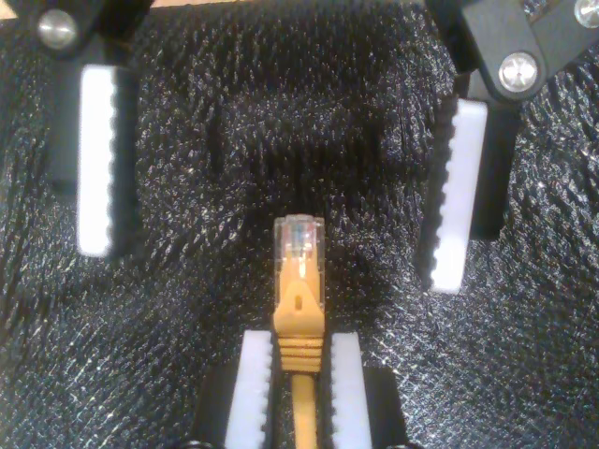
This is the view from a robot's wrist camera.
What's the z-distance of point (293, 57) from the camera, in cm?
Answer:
41.4cm.
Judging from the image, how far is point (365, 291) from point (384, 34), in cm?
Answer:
18.5cm.
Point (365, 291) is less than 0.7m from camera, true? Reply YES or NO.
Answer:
YES.
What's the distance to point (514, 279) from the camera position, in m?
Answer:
0.390m.
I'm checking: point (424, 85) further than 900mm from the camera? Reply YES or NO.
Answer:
NO.
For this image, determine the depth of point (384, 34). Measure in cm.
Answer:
41.3cm.
